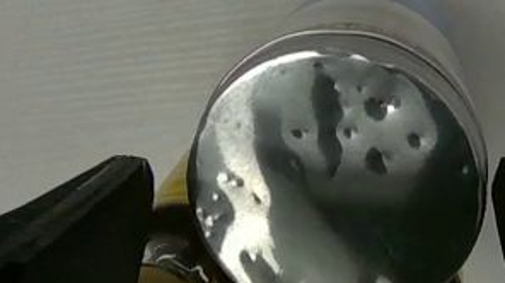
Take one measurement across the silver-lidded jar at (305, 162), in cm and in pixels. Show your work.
Real size ~ 5.5 cm
Endpoints: (193, 196), (473, 113)
Apparent size = sqrt((473 - 193)**2 + (196 - 113)**2) = 292 px
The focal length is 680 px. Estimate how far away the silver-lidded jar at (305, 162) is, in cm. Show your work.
Distance = focal length * real size / apparent size = 680 * 5.5 / 292 = 12.8 cm
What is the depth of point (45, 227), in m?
0.10
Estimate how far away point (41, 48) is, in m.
0.28
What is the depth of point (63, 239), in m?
0.10
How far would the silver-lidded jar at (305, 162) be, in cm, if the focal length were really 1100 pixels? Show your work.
Distance = focal length * real size / apparent size = 1100 * 5.5 / 292 = 20.7 cm
